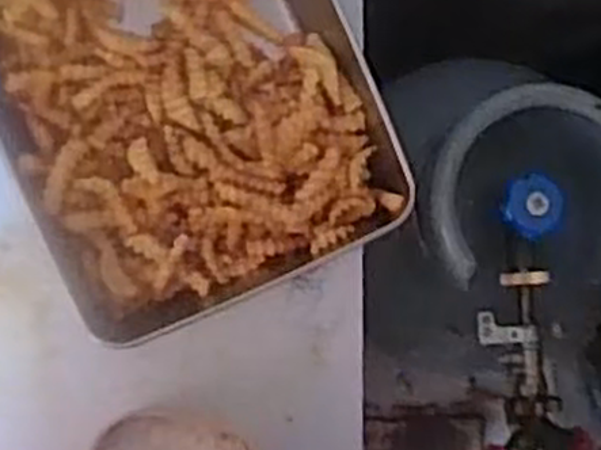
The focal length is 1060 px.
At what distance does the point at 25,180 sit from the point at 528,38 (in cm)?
67.8

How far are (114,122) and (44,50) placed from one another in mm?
67

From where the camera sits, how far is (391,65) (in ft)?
4.163

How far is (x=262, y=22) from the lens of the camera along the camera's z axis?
754 millimetres

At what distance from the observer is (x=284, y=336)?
763mm

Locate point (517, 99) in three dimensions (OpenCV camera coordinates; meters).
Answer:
(0.172, -0.100, 0.829)

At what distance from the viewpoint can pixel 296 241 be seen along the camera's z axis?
0.727 meters

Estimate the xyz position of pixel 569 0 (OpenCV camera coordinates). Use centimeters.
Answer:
(28.2, -23.6, 109.3)

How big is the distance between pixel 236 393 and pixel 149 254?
0.129 metres

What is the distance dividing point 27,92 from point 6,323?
16.3cm

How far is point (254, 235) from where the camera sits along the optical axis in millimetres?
731

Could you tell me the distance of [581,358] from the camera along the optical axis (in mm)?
1330

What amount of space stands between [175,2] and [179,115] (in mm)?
81

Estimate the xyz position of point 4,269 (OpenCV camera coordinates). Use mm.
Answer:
(-206, 30, 741)

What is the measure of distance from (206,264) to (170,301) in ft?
0.114

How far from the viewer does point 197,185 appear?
2.335ft

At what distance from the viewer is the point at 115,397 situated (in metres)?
0.756

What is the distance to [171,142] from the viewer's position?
2.343 feet

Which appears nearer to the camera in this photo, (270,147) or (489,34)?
(270,147)
